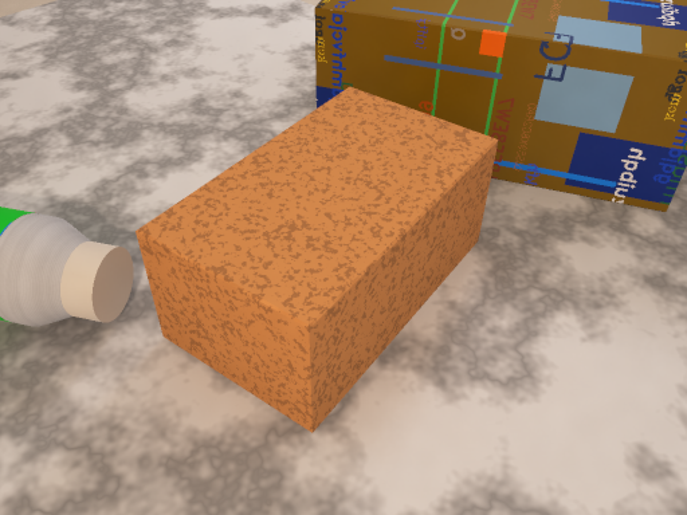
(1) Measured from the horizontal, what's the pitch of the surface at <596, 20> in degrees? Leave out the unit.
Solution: 0
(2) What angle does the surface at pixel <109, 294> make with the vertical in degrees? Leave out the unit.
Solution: 0
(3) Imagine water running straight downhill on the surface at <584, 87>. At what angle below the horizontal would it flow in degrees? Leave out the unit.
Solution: 90
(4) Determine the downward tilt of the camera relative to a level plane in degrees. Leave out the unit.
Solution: 43
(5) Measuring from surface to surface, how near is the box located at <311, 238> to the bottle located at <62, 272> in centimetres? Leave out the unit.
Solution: 1.8
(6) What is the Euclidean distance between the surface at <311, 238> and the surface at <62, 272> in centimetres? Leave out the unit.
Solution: 9.6
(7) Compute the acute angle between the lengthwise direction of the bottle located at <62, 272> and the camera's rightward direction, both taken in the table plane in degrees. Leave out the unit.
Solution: 14
